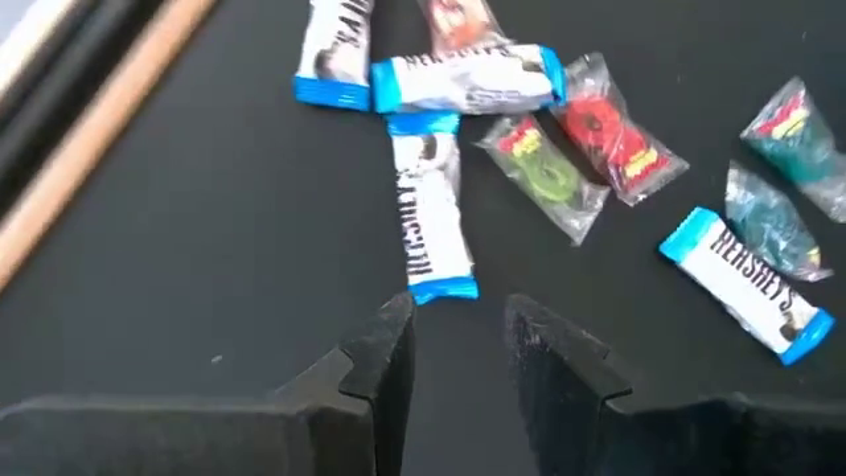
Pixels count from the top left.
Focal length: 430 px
Question: you need to point at the red candy packet located at (639, 165) - up or down in your camera picture? Format: JSON
Answer: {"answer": "up"}

Question: Please give the horizontal and the vertical move that line up the jaws with the wrapper located at (776, 316). Answer in cm. Format: JSON Count right and down as positive.
Answer: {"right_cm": 17.2, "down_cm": 5.6}

Question: Can you tell how far the red candy packet located at (639, 165) is from the camera, in cm? Format: JSON
Answer: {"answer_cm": 22.0}

